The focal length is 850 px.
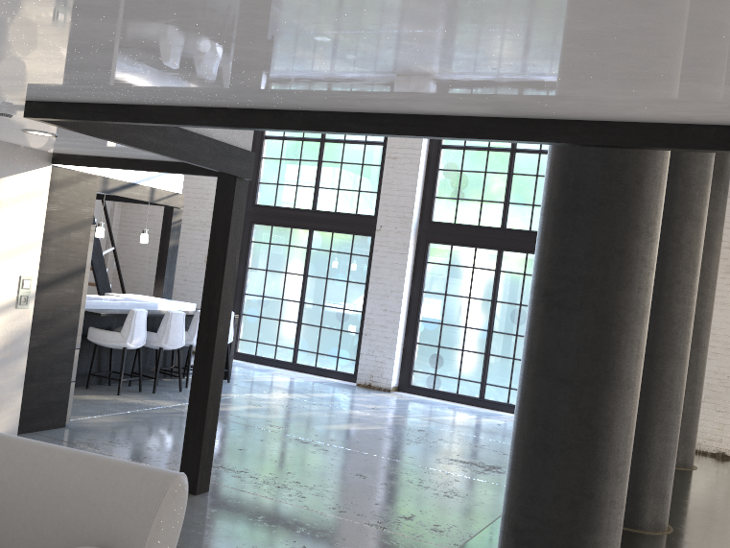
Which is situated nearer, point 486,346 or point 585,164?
point 585,164

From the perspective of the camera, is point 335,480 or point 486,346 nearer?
point 335,480

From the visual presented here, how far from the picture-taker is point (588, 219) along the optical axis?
12.1 feet

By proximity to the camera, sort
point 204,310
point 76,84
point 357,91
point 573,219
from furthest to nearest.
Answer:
point 204,310 → point 573,219 → point 76,84 → point 357,91

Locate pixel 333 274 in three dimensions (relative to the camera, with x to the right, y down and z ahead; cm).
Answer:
(-49, 0, 1301)

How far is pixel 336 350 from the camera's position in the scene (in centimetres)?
1293

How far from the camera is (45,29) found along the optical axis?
102 inches

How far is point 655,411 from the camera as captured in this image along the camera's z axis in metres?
6.48

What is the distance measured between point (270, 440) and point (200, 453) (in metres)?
2.15

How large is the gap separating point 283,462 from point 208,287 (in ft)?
6.54

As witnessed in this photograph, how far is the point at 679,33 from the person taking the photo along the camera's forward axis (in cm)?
193

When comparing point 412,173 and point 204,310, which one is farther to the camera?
point 412,173

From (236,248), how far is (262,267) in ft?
25.3

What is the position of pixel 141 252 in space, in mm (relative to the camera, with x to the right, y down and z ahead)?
(-3760, -355, 14153)

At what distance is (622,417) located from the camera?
3709 mm

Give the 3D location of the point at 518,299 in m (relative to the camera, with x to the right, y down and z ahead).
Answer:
(2.11, 0.36, 11.83)

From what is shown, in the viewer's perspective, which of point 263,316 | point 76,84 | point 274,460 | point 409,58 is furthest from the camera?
point 263,316

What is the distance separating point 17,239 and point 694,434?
23.5 feet

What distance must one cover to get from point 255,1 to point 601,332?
7.37 ft

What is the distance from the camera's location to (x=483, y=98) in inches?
111

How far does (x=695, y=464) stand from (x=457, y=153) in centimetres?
522

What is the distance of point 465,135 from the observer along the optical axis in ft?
10.3

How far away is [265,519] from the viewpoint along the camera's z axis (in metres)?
5.47
